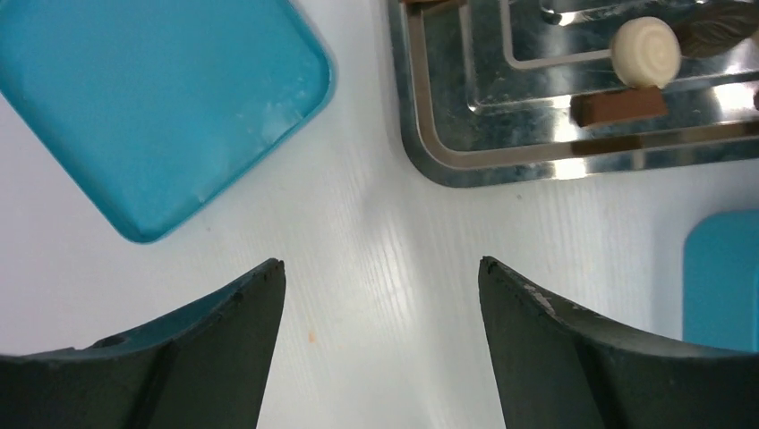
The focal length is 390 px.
**i wonder if the brown bar near 620,106 is wider than 28 mm**
no

**What's the z-distance of the brown bar near 620,106 from the camera? Answer in mm.**
about 200 mm

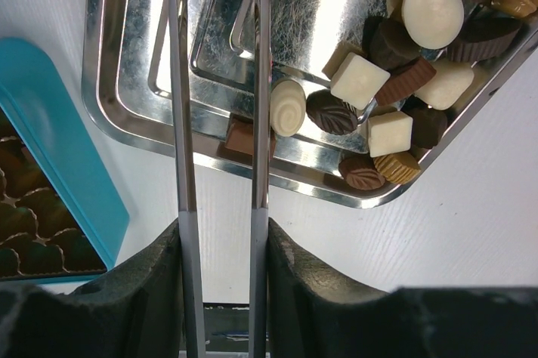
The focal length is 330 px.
**i wonder if the chocolate near 387,132 is wider than 70 mm**
no

**What's the z-distance of the teal compartmented box near 54,151 from the camera? Answer in mm.**
about 207 mm

